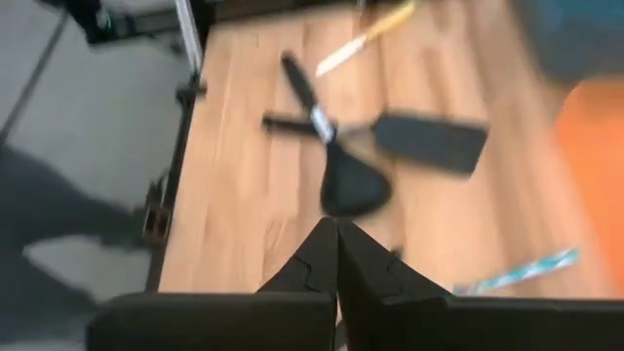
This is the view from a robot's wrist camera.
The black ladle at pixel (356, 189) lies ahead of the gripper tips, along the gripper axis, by 27.0 cm.
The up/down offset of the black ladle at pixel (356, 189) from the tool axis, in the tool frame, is 9.7 cm down.
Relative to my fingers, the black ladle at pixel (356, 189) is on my right.
